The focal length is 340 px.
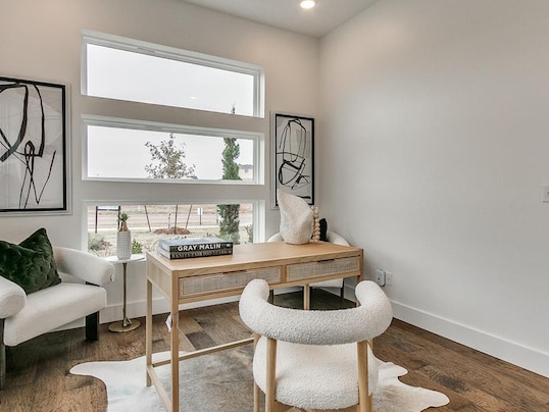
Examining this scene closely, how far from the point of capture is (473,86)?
8.20 feet

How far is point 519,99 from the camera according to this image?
7.40ft

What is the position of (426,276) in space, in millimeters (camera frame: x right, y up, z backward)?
(1242, -584, -2859)

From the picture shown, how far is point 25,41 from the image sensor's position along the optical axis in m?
2.52

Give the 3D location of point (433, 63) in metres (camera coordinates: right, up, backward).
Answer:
(1.26, 1.13, -2.77)

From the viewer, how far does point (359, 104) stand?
344 centimetres

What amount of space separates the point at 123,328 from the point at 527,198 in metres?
3.02

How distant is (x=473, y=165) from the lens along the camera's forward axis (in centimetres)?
250

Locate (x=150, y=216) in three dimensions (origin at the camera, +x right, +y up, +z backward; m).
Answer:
(-1.14, -0.10, -3.11)

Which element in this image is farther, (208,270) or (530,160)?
(530,160)

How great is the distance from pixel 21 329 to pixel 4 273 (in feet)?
1.43

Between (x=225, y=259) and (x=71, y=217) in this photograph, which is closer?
(x=225, y=259)

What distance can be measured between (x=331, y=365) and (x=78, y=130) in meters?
2.61

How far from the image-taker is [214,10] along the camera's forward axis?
3.30m

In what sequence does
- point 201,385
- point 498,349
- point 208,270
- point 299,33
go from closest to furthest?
point 208,270, point 201,385, point 498,349, point 299,33

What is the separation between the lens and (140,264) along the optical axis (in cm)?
297

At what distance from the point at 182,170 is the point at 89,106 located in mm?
945

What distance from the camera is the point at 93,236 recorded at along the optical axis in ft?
9.45

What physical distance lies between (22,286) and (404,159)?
9.85 ft

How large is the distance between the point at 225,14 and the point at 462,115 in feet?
7.79

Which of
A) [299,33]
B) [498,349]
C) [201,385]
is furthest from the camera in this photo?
[299,33]

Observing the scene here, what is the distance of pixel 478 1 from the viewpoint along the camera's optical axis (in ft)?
8.10
